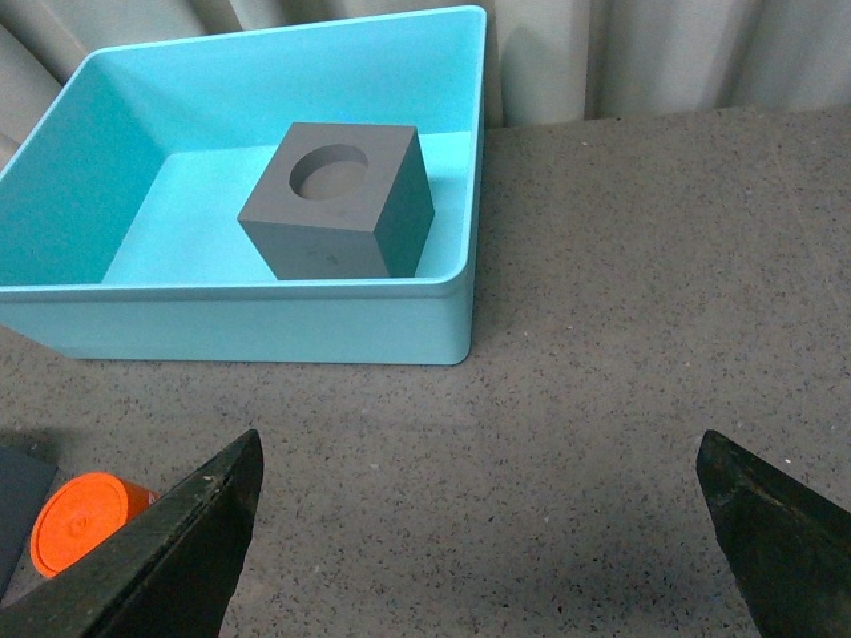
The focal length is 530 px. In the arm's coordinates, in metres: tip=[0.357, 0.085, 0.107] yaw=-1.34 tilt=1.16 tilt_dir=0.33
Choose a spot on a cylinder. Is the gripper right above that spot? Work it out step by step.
Cylinder: at (87, 525)
Going straight down, the gripper lands at: (521, 605)
Gap right in the image ≈ -0.181 m
Gap up in the image ≈ 0.021 m
Image right, in the arm's axes = (cos(yaw), sin(yaw)) = (cos(-1.34), sin(-1.34)) = (0.229, -0.973)
Image up, in the arm's axes = (-sin(yaw), cos(yaw)) = (0.973, 0.229)
Move = gap right · image right + gap up · image up = -0.181 · (0.229, -0.973) + 0.021 · (0.973, 0.229) = (-0.021, 0.181) m
New position = tip + move = (0.357, 0.085) + (-0.021, 0.181) = (0.336, 0.266) m
Distance to move = √((-0.021)² + 0.181²) = 0.182 m
Lined up (within 0.02 m)? 0.182 ≥ 0.02, so no
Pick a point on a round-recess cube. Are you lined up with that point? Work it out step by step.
Round-recess cube: at (339, 200)
Going straight down, the gripper lands at: (521, 605)
Gap right in the image ≈ -0.082 m
Gap up in the image ≈ 0.198 m
Image right, in the arm's axes = (cos(yaw), sin(yaw)) = (cos(-1.34), sin(-1.34)) = (0.229, -0.973)
Image up, in the arm's axes = (-sin(yaw), cos(yaw)) = (0.973, 0.229)
Move = gap right · image right + gap up · image up = -0.082 · (0.229, -0.973) + 0.198 · (0.973, 0.229) = (0.174, 0.125) m
New position = tip + move = (0.357, 0.085) + (0.174, 0.125) = (0.531, 0.210) m
Distance to move = √(0.174² + 0.125²) = 0.214 m
Lined up (within 0.02 m)? 0.214 ≥ 0.02, so no
